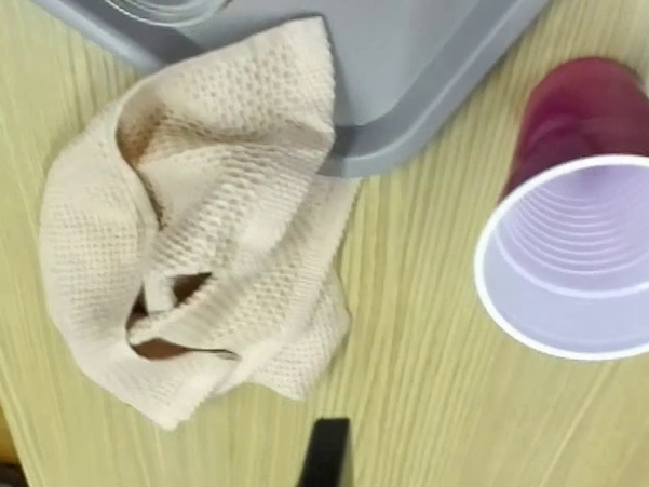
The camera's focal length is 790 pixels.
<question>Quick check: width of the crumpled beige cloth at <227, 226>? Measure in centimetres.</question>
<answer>18.5 centimetres.</answer>
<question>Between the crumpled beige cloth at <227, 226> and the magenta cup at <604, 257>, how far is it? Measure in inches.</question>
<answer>6.7 inches.</answer>
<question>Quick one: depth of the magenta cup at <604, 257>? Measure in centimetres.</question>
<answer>34.6 centimetres.</answer>
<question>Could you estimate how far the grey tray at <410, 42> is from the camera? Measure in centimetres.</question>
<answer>35.2 centimetres.</answer>
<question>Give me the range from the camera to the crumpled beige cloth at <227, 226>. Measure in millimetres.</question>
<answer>357 millimetres.</answer>
